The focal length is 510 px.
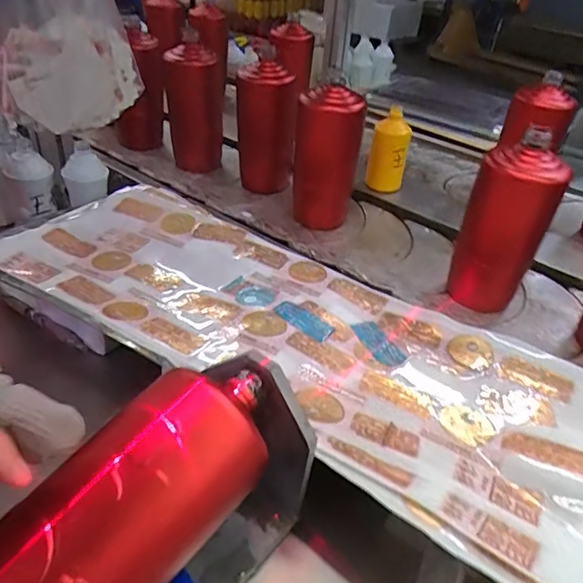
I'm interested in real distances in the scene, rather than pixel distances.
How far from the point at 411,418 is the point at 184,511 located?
0.200m

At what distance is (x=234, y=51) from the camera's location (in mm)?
1216

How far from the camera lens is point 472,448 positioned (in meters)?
0.380

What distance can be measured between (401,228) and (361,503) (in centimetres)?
42.1

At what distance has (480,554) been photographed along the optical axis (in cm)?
29.3

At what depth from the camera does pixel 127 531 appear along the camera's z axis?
0.799ft

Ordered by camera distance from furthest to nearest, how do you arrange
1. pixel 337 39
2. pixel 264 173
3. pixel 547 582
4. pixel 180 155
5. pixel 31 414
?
pixel 337 39, pixel 180 155, pixel 264 173, pixel 547 582, pixel 31 414

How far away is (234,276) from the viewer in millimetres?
523

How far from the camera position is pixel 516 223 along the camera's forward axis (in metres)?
0.505

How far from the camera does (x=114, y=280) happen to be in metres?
0.507

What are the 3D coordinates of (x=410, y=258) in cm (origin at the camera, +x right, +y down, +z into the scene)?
(15.3, -4.3, 65.1)

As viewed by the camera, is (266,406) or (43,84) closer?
(266,406)

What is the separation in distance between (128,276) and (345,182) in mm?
315

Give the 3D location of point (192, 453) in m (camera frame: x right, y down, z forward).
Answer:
(-0.052, 0.084, 0.262)

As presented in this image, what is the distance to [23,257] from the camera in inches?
20.31

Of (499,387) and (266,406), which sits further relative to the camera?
(499,387)

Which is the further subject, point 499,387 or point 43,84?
point 43,84

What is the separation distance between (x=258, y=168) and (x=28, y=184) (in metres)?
0.306

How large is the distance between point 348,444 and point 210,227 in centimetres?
32.3

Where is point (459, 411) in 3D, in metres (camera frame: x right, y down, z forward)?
(0.136, 0.097, 0.409)

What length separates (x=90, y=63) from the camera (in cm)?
50.7

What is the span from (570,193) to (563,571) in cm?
66.2

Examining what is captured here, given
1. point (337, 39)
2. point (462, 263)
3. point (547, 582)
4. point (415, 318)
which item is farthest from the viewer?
point (337, 39)
